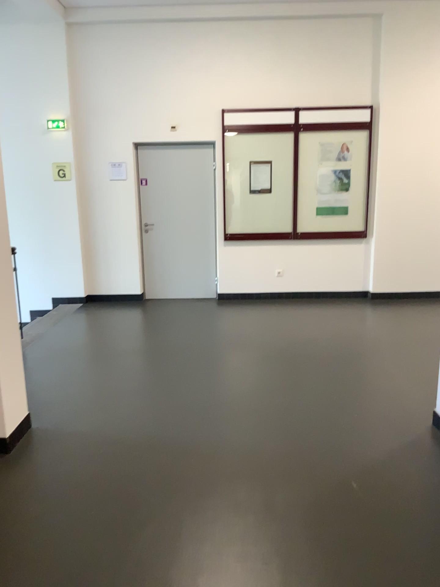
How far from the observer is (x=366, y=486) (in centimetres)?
240

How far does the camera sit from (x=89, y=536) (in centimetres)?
208

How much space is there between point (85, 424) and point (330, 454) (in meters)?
1.50

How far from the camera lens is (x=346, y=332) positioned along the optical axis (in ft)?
16.0

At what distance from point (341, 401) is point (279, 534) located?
1.44 m

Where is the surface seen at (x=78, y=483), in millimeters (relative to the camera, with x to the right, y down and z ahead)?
(-717, 962, 2455)

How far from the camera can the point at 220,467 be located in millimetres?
2572

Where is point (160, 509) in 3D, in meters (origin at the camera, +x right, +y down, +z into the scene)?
(-0.28, 1.00, 2.25)

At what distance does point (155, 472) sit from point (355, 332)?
2931 millimetres

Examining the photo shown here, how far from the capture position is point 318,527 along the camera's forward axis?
2.11 m

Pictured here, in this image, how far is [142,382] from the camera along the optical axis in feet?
12.2

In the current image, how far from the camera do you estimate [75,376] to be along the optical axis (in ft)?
12.6

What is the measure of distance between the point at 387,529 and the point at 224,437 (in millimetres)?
1053

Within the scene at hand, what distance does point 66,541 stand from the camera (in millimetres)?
2057

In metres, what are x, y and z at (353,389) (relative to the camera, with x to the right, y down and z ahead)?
(0.96, 0.71, 3.55)

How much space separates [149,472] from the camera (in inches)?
100
